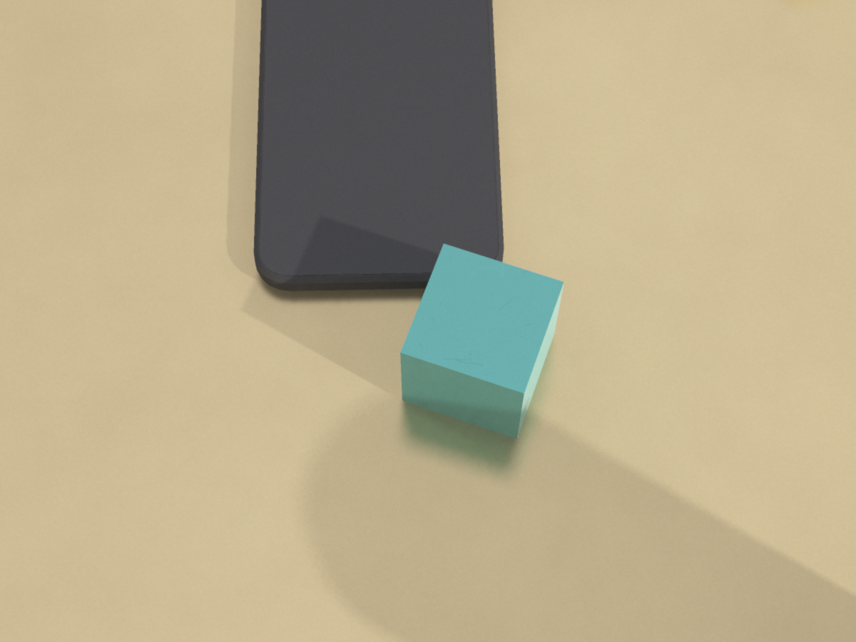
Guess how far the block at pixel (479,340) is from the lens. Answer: 41.5 centimeters
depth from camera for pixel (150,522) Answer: 43.1 centimeters
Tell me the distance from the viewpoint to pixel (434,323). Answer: 41.7 centimeters
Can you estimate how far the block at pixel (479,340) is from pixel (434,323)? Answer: 1.4 centimeters
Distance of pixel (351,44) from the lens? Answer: 48.9 centimeters
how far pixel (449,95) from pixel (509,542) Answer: 14.7 centimeters
